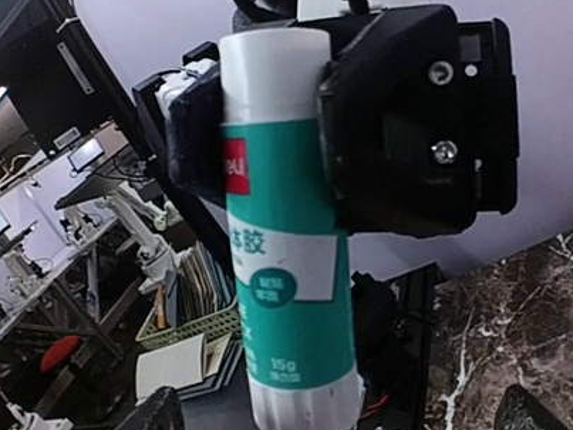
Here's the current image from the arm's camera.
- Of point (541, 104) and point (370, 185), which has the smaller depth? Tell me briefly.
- Pretty sure it's point (370, 185).
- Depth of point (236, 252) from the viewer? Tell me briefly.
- 9.2 cm.
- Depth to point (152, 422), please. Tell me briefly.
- About 8.7 cm.
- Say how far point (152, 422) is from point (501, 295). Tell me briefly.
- My estimate is 55.9 cm.
